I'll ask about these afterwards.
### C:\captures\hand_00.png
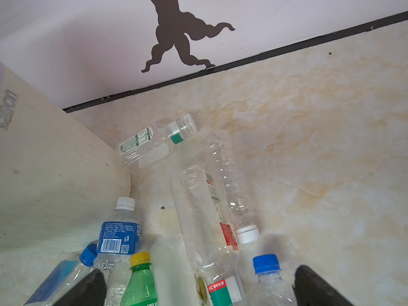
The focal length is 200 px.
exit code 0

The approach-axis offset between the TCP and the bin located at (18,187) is 14.4 cm.
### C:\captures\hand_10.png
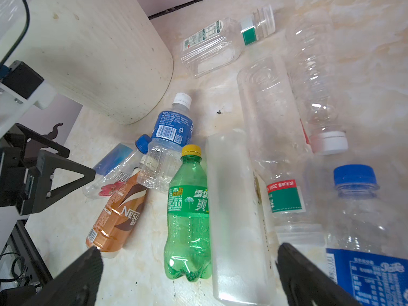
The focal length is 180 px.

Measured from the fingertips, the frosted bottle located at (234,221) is 11.1 cm away.
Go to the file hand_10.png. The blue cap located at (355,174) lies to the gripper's right.
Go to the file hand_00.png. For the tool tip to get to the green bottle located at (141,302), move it 7.4 cm left, 17.8 cm down and 9.3 cm forward.
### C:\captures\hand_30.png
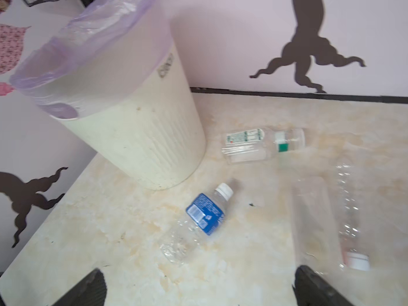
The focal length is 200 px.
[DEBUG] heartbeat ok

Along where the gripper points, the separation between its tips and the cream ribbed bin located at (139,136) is 25.5 cm.
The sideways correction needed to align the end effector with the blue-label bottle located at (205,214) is 1.3 cm right.
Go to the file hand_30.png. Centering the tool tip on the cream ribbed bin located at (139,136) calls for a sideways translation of 9.7 cm left.
